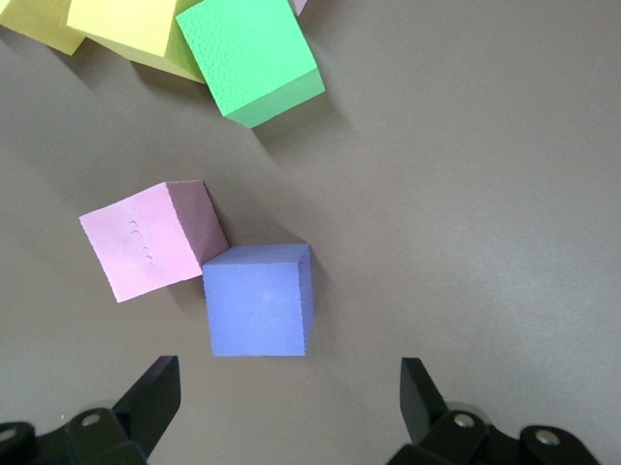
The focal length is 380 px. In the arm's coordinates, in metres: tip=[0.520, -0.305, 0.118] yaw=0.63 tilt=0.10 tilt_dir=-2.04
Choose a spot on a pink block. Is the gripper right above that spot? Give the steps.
Pink block: at (146, 242)
Spot straight below the gripper: (308, 317)
Offset right in the picture ≈ -0.098 m
Offset up in the picture ≈ 0.050 m
Picture right, in the arm's axes = (cos(yaw), sin(yaw)) = (cos(0.63), sin(0.63)) = (0.808, 0.589)
Picture up, in the arm's axes = (-sin(yaw), cos(yaw)) = (-0.589, 0.808)
Move = offset right × picture right + offset up × picture up = -0.098 × (0.808, 0.589) + 0.050 × (-0.589, 0.808) = (-0.109, -0.017) m
Goal = tip + move = (0.520, -0.305) + (-0.109, -0.017) = (0.411, -0.322) m
Distance to move = √((-0.109)² + (-0.017)²) = 0.110 m
Lined up (within 0.02 m)? 0.110 ≥ 0.02, so no
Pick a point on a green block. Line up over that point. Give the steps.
Green block: at (254, 58)
Spot straight below the gripper: (308, 317)
Offset right in the picture ≈ -0.024 m
Offset up in the picture ≈ 0.154 m
Picture right, in the arm's axes = (cos(yaw), sin(yaw)) = (cos(0.63), sin(0.63)) = (0.808, 0.589)
Picture up, in the arm's axes = (-sin(yaw), cos(yaw)) = (-0.589, 0.808)
Move = offset right × picture right + offset up × picture up = -0.024 × (0.808, 0.589) + 0.154 × (-0.589, 0.808) = (-0.110, 0.110) m
Goal = tip + move = (0.520, -0.305) + (-0.110, 0.110) = (0.410, -0.195) m
Distance to move = √((-0.110)² + 0.110²) = 0.156 m
Lined up before the move (within 0.02 m)? 0.156 ≥ 0.02, so no
